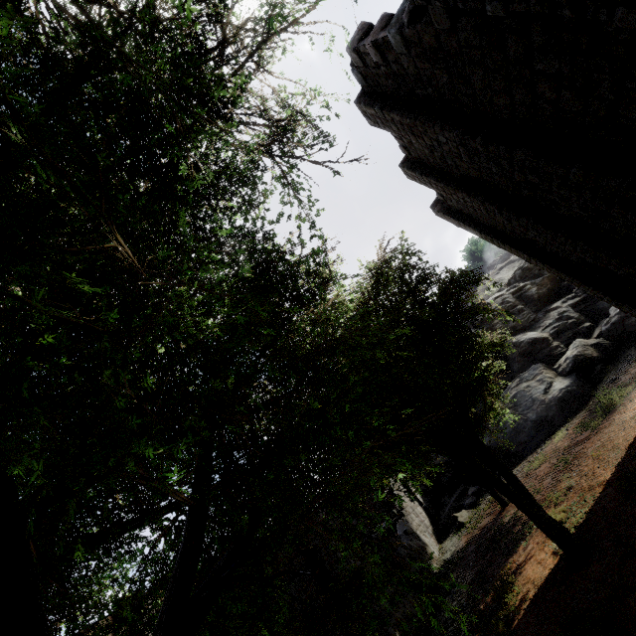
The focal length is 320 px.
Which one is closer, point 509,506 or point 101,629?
point 101,629

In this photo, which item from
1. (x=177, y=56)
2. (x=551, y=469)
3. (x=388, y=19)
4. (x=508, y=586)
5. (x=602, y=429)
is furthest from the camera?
(x=551, y=469)

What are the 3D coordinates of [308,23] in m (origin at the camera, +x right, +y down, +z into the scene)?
(-0.10, -3.19, 3.44)

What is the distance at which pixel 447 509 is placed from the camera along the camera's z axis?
2227 centimetres

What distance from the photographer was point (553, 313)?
991 inches

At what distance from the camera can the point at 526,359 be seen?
952 inches

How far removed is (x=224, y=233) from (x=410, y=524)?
21.9 m

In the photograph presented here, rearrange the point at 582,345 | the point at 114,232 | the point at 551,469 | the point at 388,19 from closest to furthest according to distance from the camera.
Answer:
1. the point at 114,232
2. the point at 388,19
3. the point at 551,469
4. the point at 582,345

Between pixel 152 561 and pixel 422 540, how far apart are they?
62.9ft

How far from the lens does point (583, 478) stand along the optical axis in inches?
453

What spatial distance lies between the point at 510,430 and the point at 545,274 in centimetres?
1544

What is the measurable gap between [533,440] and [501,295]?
13.7 metres

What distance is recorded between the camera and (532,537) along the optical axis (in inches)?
444

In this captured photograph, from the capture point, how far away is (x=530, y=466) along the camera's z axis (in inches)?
690

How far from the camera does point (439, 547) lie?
1884 cm

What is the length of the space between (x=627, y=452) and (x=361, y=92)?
1468cm

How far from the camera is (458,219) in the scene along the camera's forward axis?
56.5 feet

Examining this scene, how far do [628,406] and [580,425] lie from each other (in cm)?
333

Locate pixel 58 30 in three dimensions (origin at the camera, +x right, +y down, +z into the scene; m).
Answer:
(-1.64, -1.81, 2.00)

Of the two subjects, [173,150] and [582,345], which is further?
[582,345]

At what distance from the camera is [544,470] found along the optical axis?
15367mm

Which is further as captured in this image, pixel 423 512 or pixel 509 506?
pixel 423 512

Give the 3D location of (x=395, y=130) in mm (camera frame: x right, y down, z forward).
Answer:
(2605, -6337, 10758)
